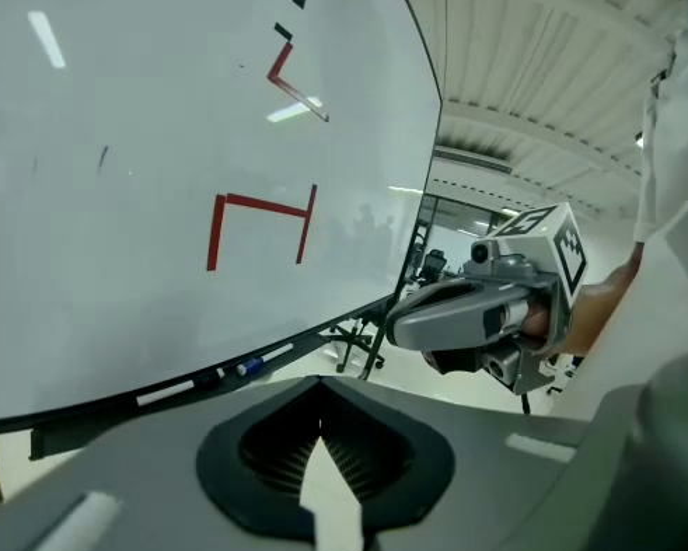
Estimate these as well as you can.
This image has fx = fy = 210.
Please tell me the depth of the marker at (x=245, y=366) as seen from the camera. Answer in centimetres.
26.3
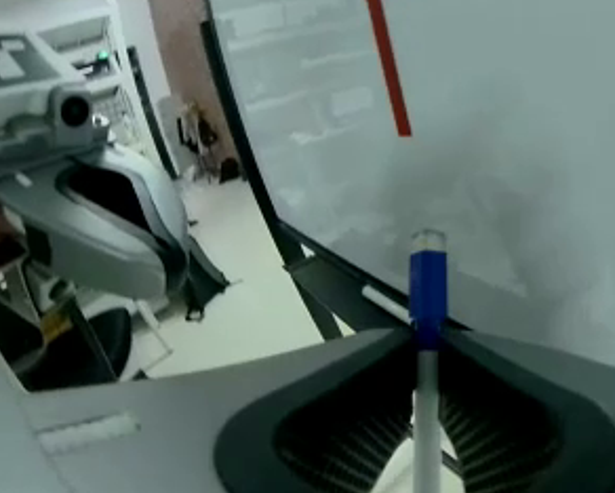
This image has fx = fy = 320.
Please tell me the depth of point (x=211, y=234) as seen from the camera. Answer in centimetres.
275.1
